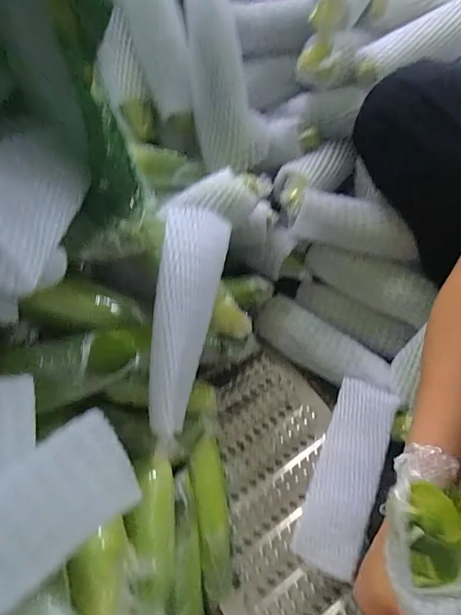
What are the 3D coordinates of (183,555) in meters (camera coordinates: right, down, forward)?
(-0.048, 0.250, 0.389)

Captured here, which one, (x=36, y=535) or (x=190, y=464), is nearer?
(x=36, y=535)

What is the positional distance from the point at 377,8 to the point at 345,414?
0.537m

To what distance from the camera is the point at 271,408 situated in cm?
53.7

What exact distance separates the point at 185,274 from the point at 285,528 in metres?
0.330

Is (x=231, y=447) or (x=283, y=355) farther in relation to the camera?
(x=283, y=355)

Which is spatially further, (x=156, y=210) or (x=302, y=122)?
(x=302, y=122)

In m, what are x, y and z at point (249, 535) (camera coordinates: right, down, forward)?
(0.023, 0.269, 0.457)

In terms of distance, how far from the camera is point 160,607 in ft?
1.004

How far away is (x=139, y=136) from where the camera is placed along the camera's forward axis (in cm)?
53.8

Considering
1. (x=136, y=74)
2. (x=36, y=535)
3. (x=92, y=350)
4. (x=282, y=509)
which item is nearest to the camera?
(x=36, y=535)

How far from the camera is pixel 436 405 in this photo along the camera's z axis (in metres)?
0.300

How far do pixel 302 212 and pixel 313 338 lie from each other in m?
0.164

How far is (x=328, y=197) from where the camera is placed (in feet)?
1.597

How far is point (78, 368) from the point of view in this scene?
0.345 m

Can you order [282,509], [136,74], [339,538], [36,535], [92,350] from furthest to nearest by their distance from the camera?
[136,74], [282,509], [339,538], [92,350], [36,535]

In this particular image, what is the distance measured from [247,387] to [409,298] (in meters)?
0.247

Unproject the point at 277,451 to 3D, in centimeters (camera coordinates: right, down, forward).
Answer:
(6.1, 18.9, 50.5)

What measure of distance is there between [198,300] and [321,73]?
1.188ft

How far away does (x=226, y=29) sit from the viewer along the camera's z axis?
0.499m

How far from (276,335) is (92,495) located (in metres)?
0.362

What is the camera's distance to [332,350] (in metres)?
0.507

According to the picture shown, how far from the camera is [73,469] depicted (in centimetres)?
22.2
